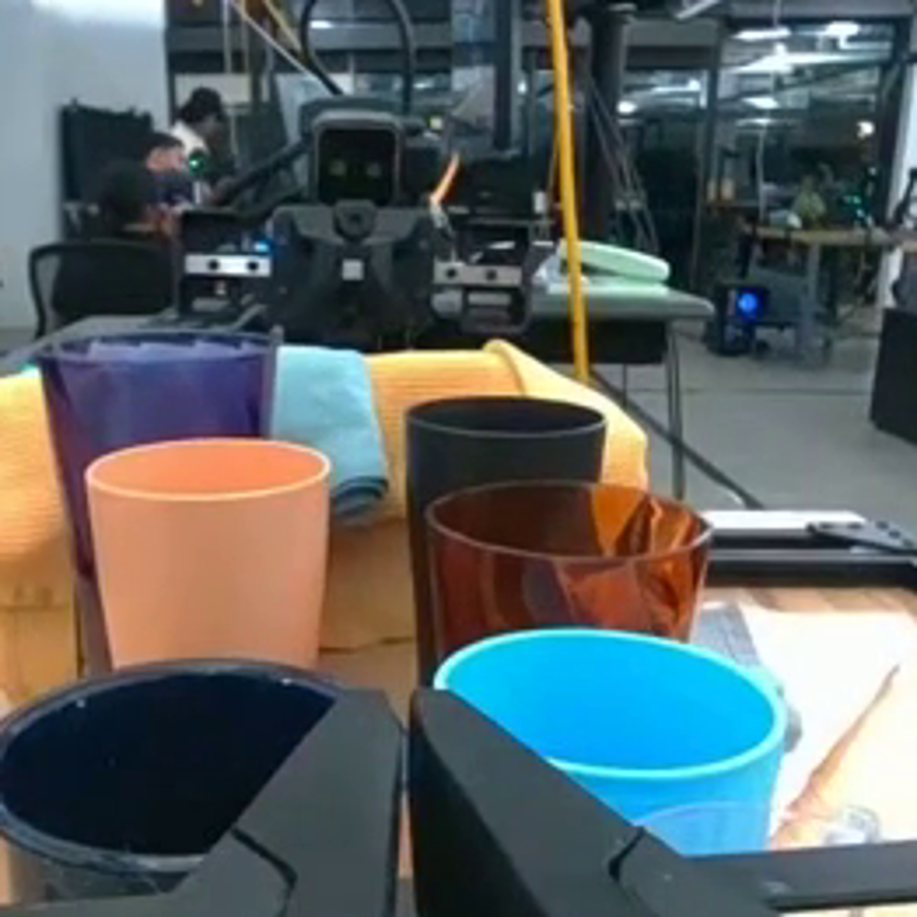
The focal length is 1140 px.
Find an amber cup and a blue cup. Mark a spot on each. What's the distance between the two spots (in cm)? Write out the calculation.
Amber cup: at (561, 586), depth: about 34.8 cm
Blue cup: at (603, 726), depth: about 32.8 cm
Difference across the image: about 4.0 cm
Depth difference = 34.8 - 32.8 = 2.0 cm
Total distance = sqrt(difference across the image^2 + depth difference^2) = sqrt(4.0^2 + 2.0^2) = 4.5 cm
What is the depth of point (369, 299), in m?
0.554
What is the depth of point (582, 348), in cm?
107.9
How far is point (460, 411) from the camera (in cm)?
48.7
